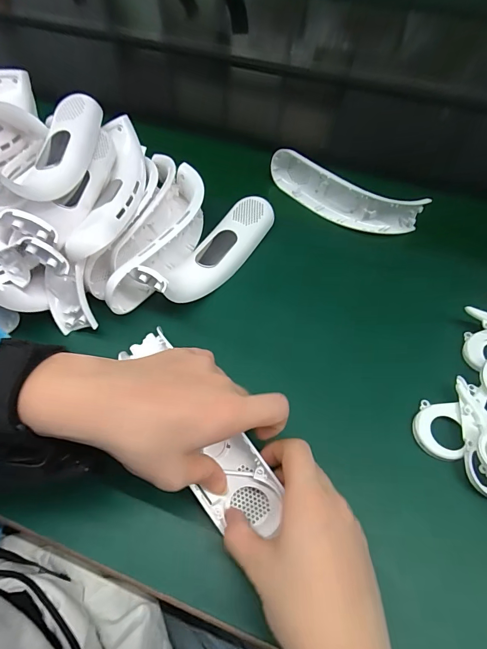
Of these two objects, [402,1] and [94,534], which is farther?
[402,1]

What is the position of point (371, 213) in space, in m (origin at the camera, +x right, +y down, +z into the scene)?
(0.154, -0.133, 0.442)

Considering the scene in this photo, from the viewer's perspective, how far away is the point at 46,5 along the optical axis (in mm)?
1107

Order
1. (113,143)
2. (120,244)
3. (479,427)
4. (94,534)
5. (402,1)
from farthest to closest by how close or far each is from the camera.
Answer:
(402,1), (113,143), (120,244), (479,427), (94,534)

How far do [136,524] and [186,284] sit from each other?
21.0 cm

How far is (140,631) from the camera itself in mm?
305

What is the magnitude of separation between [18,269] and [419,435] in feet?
1.20

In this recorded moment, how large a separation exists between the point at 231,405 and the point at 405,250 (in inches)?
12.13

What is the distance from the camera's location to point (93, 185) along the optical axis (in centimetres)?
38.3

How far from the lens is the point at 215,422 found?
0.22 meters

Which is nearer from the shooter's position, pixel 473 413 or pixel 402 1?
pixel 473 413

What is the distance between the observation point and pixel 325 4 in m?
1.04

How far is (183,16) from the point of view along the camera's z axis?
1.05 m

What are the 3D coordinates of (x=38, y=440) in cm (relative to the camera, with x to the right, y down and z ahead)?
(-11.8, 6.7, 21.2)

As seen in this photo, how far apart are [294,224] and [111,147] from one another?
22.9cm

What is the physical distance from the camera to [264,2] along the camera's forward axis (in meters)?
1.05

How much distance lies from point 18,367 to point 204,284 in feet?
0.66

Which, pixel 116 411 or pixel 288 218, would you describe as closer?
pixel 116 411

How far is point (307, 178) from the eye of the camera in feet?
1.58

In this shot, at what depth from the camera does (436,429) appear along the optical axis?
0.30m

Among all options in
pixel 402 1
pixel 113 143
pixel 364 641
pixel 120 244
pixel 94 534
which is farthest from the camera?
pixel 402 1

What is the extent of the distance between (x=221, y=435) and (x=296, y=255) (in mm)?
262

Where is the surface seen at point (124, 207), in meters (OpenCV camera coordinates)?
(-0.119, -0.117, 0.369)
